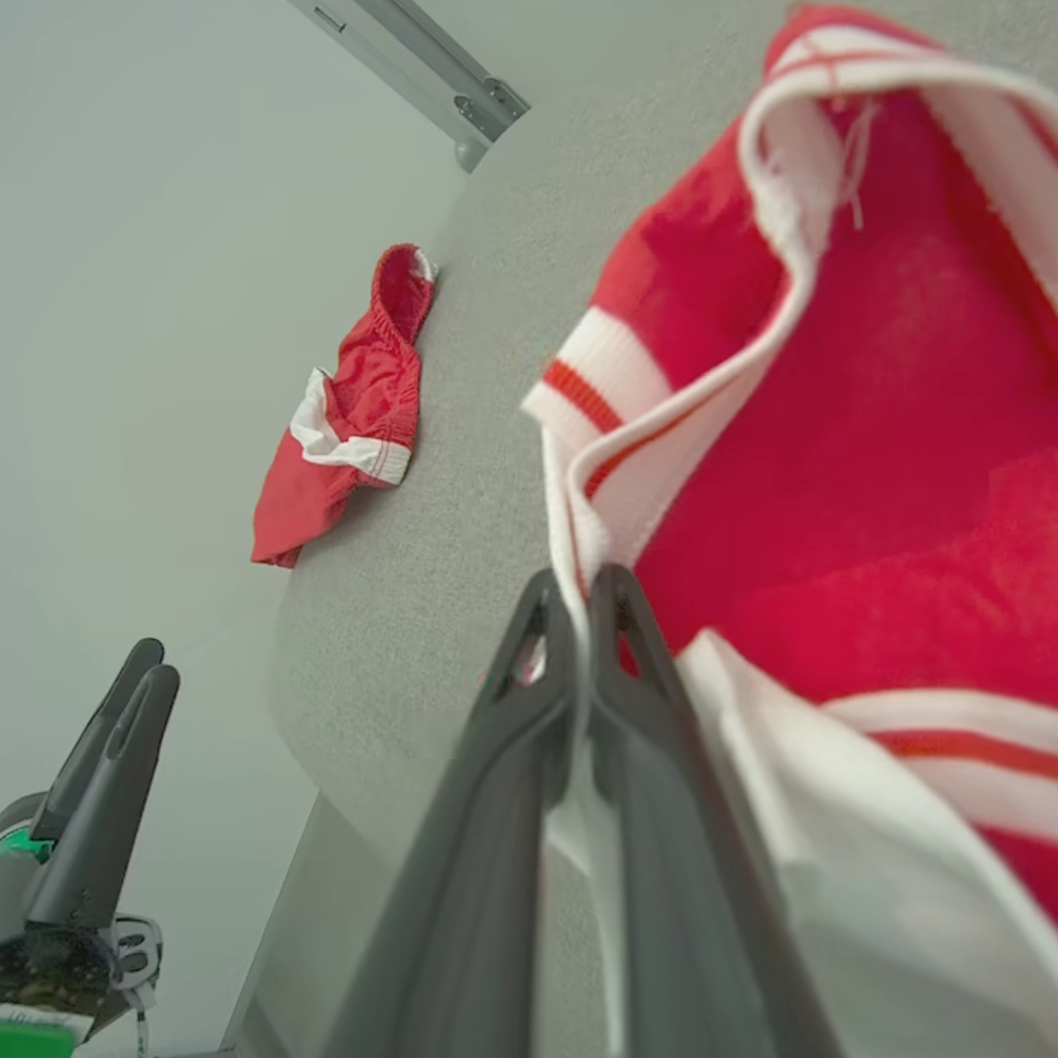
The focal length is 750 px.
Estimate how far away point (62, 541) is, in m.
0.755
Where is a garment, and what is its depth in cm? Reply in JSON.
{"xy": [346, 445], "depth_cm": 42.6}
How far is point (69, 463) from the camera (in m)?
0.755
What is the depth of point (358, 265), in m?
0.900
